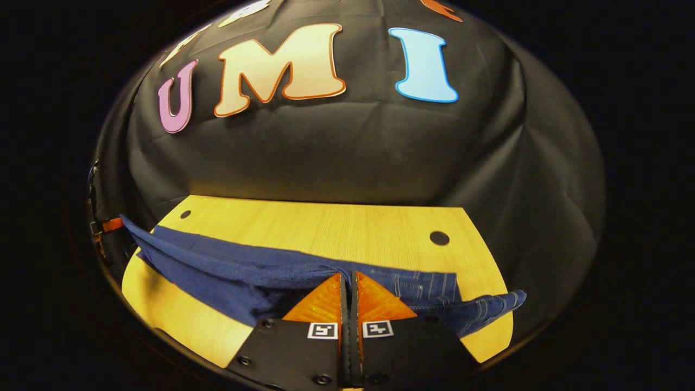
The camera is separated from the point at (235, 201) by 53.6 centimeters.
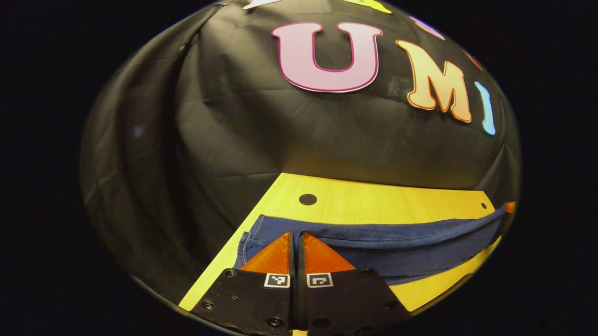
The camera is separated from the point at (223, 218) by 64.3 centimeters.
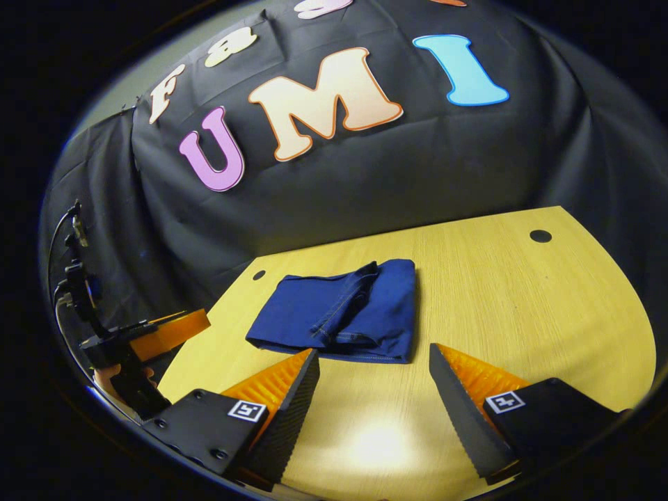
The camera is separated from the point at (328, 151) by 55.1 centimeters.
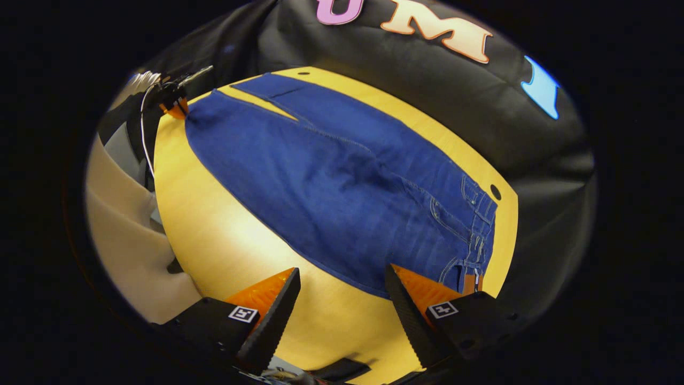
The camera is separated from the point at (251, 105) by 32.4 centimeters.
